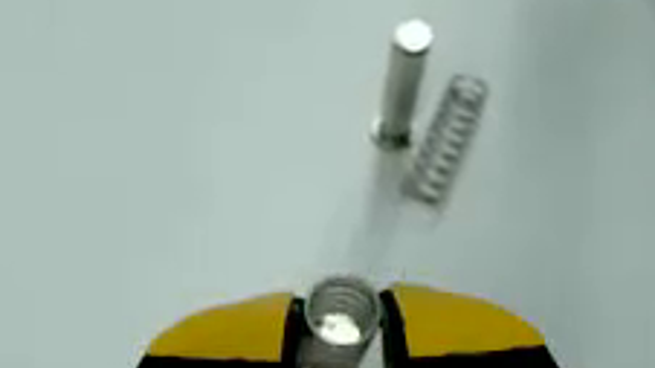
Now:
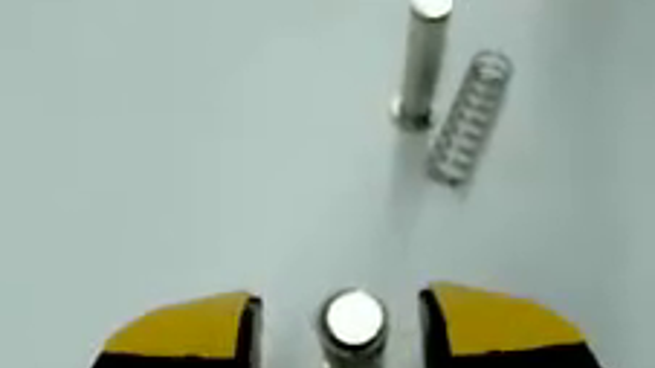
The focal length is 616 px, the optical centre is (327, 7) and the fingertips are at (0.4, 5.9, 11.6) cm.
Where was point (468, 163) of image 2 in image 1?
[444, 182]
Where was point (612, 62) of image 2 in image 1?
[586, 86]
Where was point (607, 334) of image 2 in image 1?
[568, 339]
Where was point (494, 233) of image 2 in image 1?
[467, 247]
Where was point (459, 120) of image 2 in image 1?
[437, 141]
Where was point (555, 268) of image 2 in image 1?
[524, 282]
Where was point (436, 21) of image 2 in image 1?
[416, 54]
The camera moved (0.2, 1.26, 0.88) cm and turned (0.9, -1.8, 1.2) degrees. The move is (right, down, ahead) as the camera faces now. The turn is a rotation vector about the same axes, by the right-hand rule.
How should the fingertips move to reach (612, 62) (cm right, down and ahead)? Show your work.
Match in image 1: (586, 86)
Lens distortion: large, but it has little effect on this depth
Without the rotation = (586, 86) rotated by (-0.9, 1.8, -1.2) degrees = (611, 91)
Shift in y = 91 - 62 = 29 px
Pixels from centre = 91 - 7 = 84 px
Depth = (focal length × move down - pixels from centre × move ahead) / shift = (616 × 1.26 - 84 × 0.88) / 29 = (776.16 - 73.92) / 29 = 702.24 / 29 = 24.2 cm
Right of the camera ≈ 12.2 cm
Down from the camera ≈ 2.4 cm
From the fingertips = (right, down, depth) - fingertips = (12.2, 2.4, 24.2) - (0.4, 5.9, 11.6) = (11.8, -3.5, 12.6) cm
Would the fingertips close on that exact spot? no
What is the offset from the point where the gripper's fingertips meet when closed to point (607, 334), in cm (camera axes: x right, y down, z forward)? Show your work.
Match in image 1: (568, 339)
Lens distortion: too large to triangulate
Depth by eye ≈ 15.8 cm
Right of the camera ≈ 8.7 cm
Down from the camera ≈ 10.2 cm
From the fingertips = (right, down, depth) - fingertips = (8.7, 10.2, 15.8) - (0.4, 5.9, 11.6) = (8.3, 4.3, 4.2) cm
Would the fingertips close on that exact spot? no
